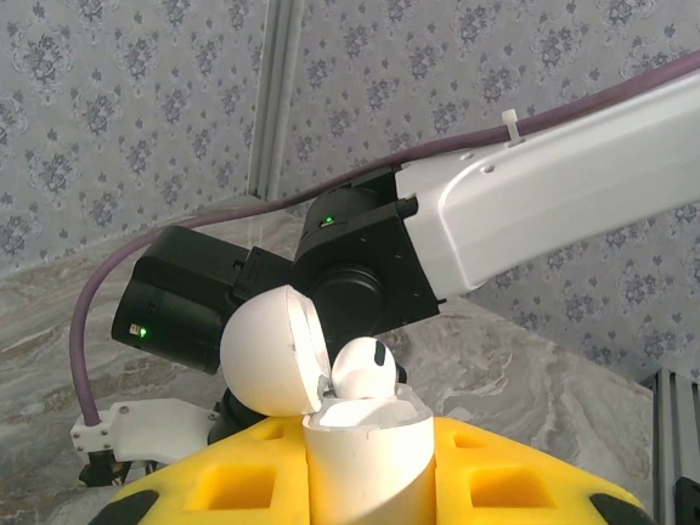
How far back from the lid at [272, 350] is the spot at pixel [417, 139] along the optical axis? 67.1 centimetres
Give an estimate of the distance between the white charging case at [373, 473] and the lid at [272, 350]. 2.3 centimetres
Give me the range from the camera to the white charging case at [373, 473]. 6.8 centimetres
camera to the spot at pixel [469, 40] distance pls 65.6 centimetres
Looking at this photo, what's the depth of the spot at pixel [202, 334]? 25.0 centimetres
In this picture, how far from the camera is the spot at pixel [664, 434]? 54.7 centimetres
How far away does the spot at pixel [365, 308] sit from the point where this was shot? 21.4 centimetres
